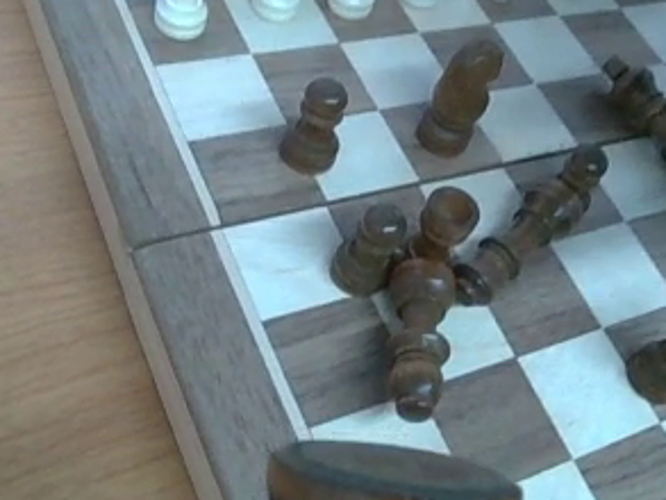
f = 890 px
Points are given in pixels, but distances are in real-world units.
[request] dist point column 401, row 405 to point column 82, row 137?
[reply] About 11.8 centimeters.
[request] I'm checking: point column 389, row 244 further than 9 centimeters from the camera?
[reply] Yes.
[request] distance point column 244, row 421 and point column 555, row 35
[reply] About 19.0 centimeters.
